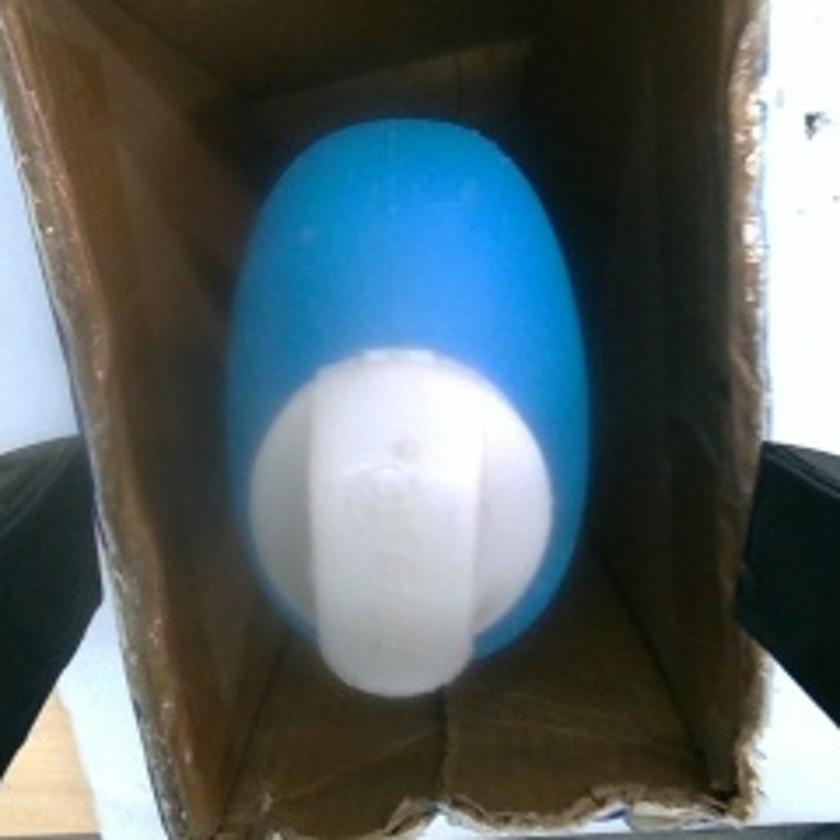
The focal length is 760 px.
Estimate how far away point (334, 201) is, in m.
0.105
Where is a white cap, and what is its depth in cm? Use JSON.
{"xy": [397, 470], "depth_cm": 7.8}
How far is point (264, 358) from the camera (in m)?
0.101
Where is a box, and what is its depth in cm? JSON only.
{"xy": [173, 96], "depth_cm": 16.5}
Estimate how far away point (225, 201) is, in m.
0.194
